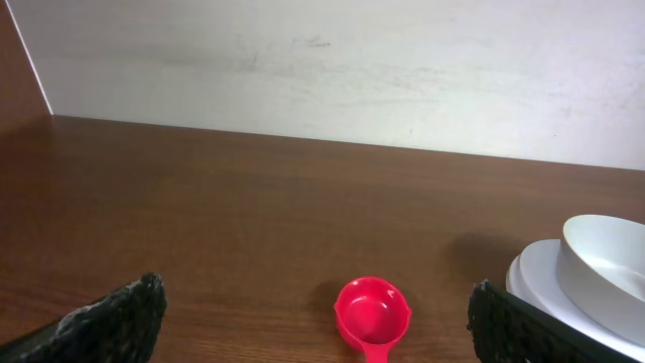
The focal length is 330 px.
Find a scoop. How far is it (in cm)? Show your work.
Location: (370, 307)
Edges: (344, 287), (397, 341)
Size in the image = sqrt((397 - 344)^2 + (341 - 287)^2) = 76 px
Actual size ≈ 6.1 cm
Distance = focal length * actual size / size in the image = 330 * 6.1 / 76 = 26.5 cm
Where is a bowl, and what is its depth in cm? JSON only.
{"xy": [601, 257], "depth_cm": 30.9}
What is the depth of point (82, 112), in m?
0.635
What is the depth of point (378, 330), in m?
0.276
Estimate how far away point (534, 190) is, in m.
0.522
